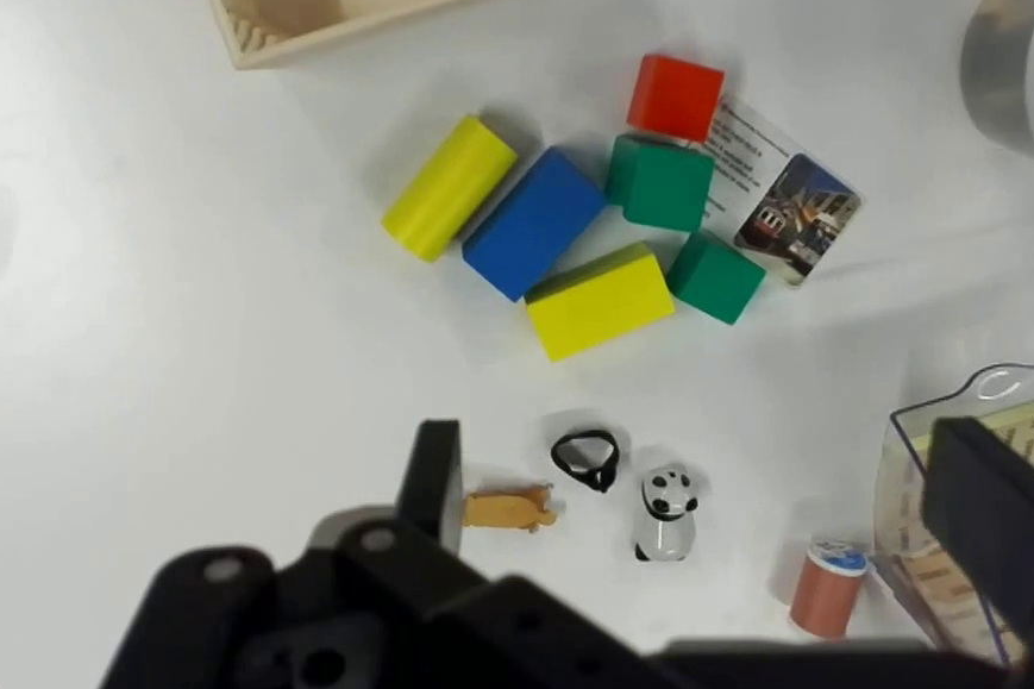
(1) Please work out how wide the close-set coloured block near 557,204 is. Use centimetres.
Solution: 3.4
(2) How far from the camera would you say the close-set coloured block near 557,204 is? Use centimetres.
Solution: 35.9
